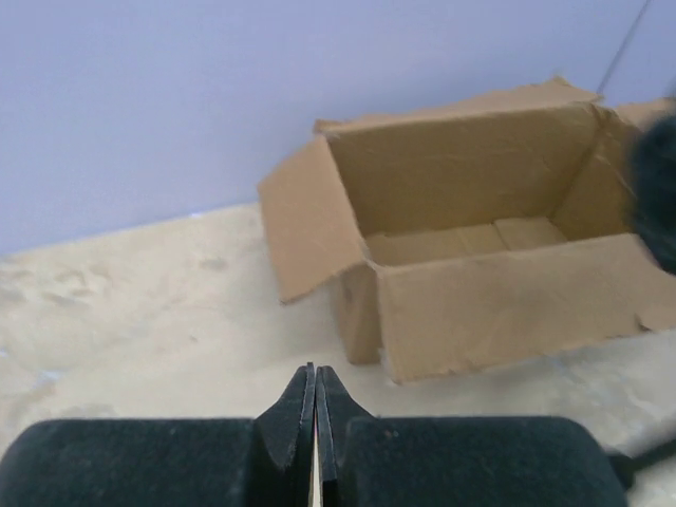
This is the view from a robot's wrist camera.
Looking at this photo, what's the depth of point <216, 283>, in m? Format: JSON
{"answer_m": 0.411}
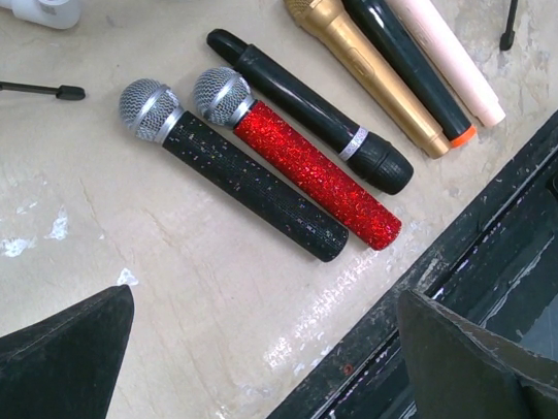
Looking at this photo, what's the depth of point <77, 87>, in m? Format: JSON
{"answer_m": 0.384}
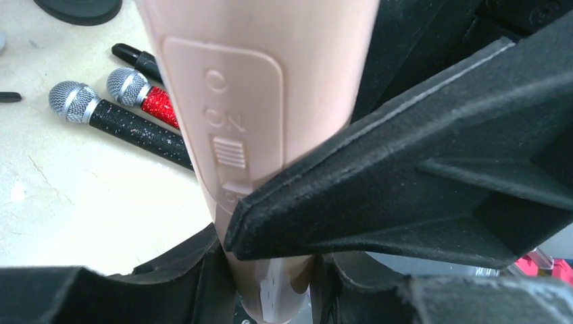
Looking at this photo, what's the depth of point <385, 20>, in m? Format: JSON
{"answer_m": 0.077}
